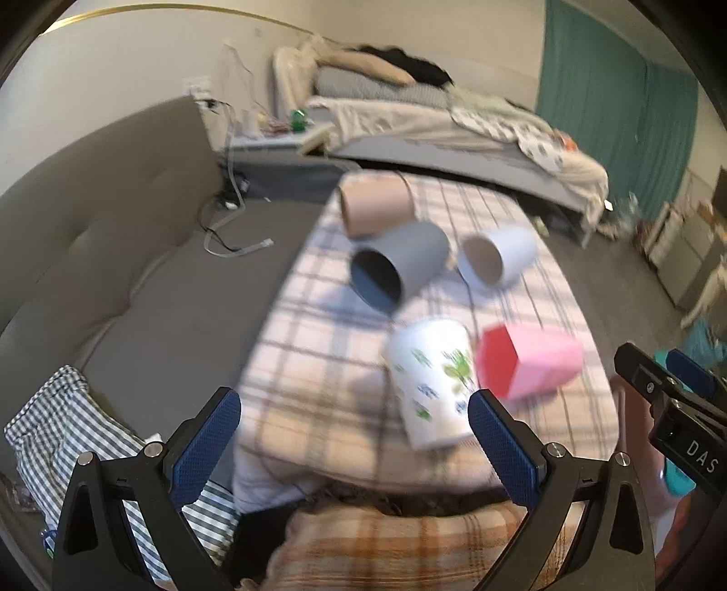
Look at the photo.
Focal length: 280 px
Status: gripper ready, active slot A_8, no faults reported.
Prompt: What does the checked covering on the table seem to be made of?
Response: Fabric

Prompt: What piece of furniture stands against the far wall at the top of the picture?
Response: It is a bed with pillows and bedding on it.

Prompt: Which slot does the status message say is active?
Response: The active slot is A_8.

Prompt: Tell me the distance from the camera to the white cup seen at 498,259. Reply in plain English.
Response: About 27.4 cm from the camera.

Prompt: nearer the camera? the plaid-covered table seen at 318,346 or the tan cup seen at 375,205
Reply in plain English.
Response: Looks like the plaid-covered table.

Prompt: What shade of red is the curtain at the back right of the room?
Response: The curtain isn't red; it's teal green.

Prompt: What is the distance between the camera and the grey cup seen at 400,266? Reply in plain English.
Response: Depth: 24.2 cm.

